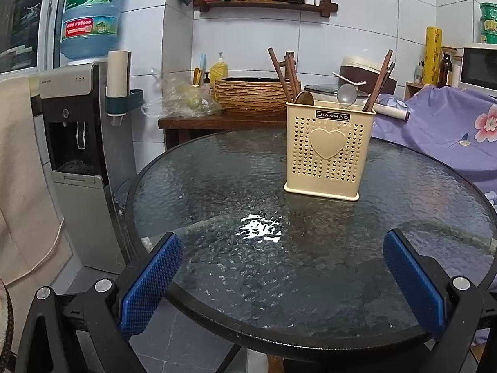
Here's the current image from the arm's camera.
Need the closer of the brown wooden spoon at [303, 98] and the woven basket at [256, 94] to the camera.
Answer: brown wooden spoon
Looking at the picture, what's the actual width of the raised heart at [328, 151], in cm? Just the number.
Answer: 5.7
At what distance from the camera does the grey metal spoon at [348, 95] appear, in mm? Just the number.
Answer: 423
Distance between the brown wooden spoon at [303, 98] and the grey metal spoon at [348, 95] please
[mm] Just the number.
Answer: 79
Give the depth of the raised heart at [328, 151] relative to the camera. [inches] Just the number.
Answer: 15.8
